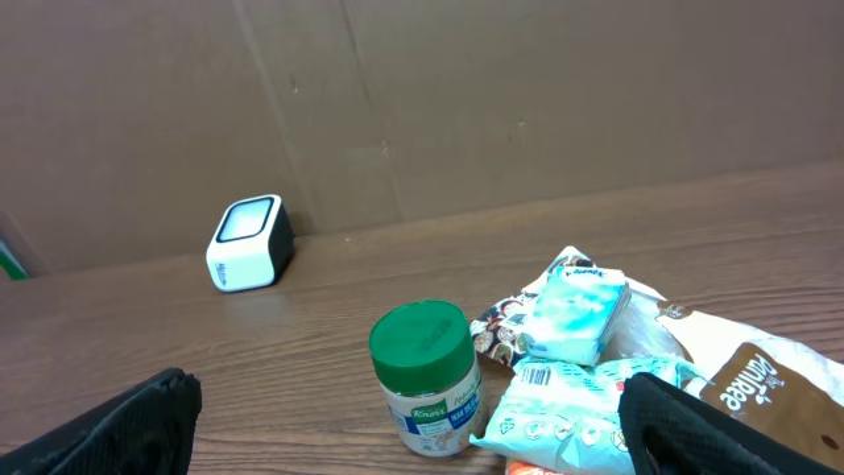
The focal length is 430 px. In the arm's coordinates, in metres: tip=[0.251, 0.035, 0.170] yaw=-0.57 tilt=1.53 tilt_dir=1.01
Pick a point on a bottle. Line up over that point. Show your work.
Bottle: pixel (420, 341)
Going straight down, the gripper lands: below the picture
Error right in the picture ~ -0.023 m
Error up in the picture ~ 0.135 m
Picture right, in the arm's axes = (cos(yaw), sin(yaw)) = (cos(-0.57), sin(-0.57)) = (0.842, -0.540)
Picture up, in the arm's axes = (-sin(yaw), cos(yaw)) = (0.540, 0.842)
Move = error right * picture right + error up * picture up = -0.023 * (0.842, -0.540) + 0.135 * (0.540, 0.842) = (0.054, 0.126) m
Goal = tip + move = (0.251, 0.035) + (0.054, 0.126) = (0.305, 0.161) m
Distance to move = sqrt(0.054**2 + 0.126**2) = 0.137 m
Lined up already (within 0.02 m)? 0.137 >= 0.02, so no
